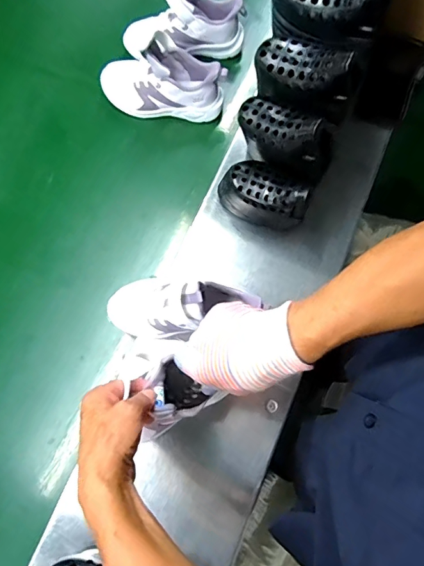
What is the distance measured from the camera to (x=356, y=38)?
55.1cm

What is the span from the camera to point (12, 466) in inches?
23.73

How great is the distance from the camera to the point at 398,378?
1.164 feet

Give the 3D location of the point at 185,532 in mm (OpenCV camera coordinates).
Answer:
(-33, 314, 543)

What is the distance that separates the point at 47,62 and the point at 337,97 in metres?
0.552

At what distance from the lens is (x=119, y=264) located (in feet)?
2.237

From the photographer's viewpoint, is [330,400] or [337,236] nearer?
[330,400]

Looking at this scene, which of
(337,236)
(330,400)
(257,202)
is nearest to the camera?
(330,400)

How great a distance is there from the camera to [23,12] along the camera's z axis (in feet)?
2.571

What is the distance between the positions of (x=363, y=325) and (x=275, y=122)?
12.37 inches

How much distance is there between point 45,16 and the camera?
78.9 centimetres

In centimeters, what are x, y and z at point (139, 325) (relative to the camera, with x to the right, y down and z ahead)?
(-9.8, 5.8, 57.7)

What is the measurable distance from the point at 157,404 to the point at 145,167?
41.1 cm

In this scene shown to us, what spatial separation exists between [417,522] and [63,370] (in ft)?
1.654

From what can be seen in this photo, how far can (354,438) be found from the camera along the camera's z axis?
1.185ft

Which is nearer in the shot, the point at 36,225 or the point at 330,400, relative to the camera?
the point at 330,400

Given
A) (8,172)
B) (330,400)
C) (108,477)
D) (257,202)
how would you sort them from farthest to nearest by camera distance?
(8,172) → (257,202) → (330,400) → (108,477)

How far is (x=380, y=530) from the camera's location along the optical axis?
28.0 centimetres

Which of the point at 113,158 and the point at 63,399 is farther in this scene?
the point at 113,158

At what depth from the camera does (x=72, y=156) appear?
0.731 m

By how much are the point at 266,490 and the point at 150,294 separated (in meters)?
0.771

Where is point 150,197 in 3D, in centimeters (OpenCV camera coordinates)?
(-10.4, -14.4, 71.4)

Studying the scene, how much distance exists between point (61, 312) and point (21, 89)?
442 millimetres
